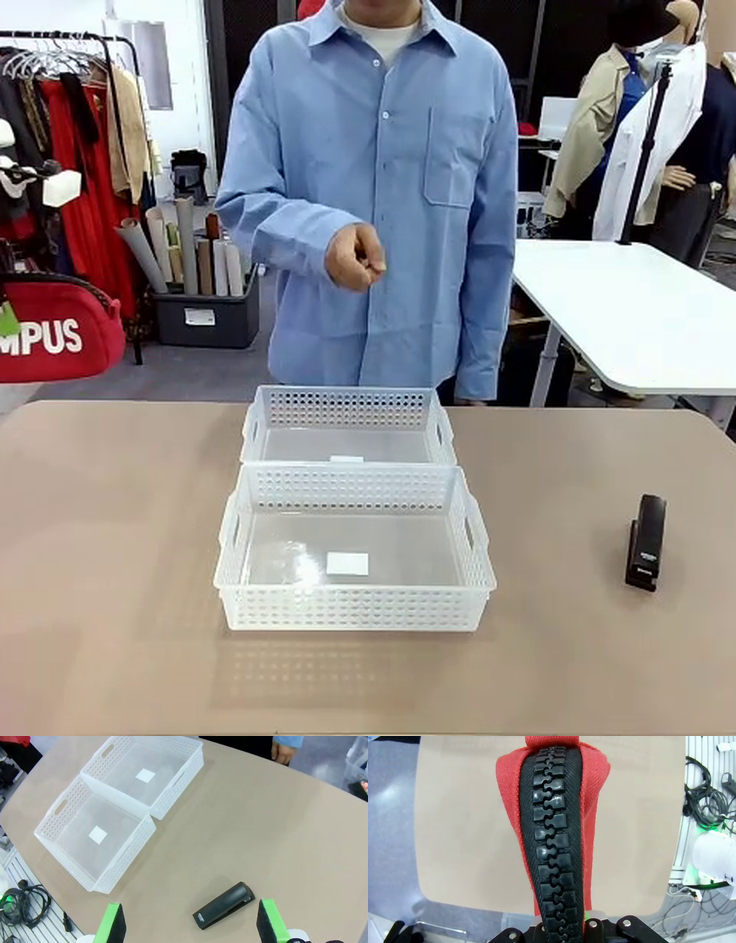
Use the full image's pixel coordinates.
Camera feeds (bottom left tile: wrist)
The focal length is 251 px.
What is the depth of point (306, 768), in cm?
162.7
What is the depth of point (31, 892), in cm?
77.5
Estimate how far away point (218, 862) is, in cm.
51.5
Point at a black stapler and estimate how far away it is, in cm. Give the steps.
Location: (223, 906)
Opposite edges: (196, 922), (250, 888)
Size in the image = √((250 − 196)² + (922 − 888)²) = 64 px
True size ≈ 11.4 cm
Depth = focal length × true size ÷ size in the image = 251 × 11.4 ÷ 64 = 44.7 cm
